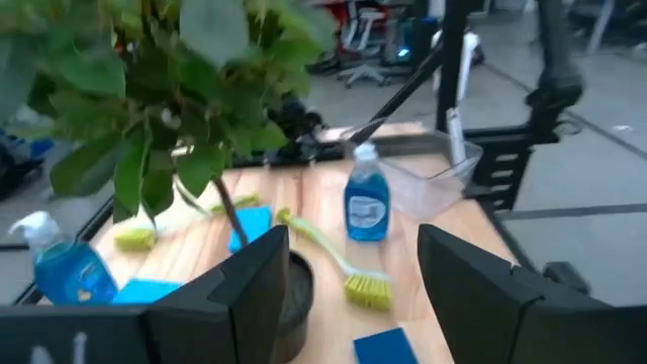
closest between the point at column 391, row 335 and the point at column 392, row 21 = The point at column 391, row 335
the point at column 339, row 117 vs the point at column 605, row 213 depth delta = 5.0 ft
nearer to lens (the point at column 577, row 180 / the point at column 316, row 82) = The point at column 577, row 180
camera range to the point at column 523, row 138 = 2.5 ft
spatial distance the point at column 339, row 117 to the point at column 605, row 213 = 7.4 ft
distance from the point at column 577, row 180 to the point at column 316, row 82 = 10.6 ft
